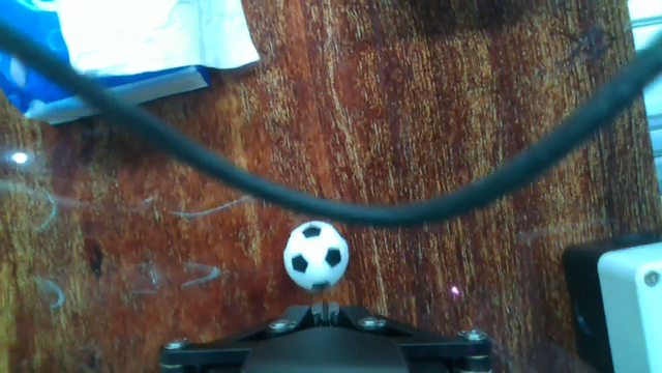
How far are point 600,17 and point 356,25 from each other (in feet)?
0.463

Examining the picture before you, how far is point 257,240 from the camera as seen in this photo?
261 mm

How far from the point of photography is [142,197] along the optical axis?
25.8 centimetres

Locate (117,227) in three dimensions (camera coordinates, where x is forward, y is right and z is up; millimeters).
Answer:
(258, -119, -25)

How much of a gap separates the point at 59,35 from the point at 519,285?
0.878 feet

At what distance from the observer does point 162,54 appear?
22.2 centimetres

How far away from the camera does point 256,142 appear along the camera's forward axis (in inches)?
10.29

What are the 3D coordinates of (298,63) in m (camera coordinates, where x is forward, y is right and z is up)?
(0.263, -0.020, 0.066)

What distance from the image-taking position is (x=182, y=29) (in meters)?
0.227

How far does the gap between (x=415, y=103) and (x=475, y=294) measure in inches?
4.49

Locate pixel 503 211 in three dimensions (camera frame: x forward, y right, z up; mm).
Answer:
(267, 97, -17)

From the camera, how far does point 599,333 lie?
23.7 cm

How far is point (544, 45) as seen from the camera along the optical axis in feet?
0.882

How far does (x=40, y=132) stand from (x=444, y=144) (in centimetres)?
22.3

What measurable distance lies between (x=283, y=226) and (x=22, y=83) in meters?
0.142

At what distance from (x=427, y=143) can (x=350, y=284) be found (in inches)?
3.58

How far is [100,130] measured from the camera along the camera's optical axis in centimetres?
25.7

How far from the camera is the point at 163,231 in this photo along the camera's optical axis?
259mm
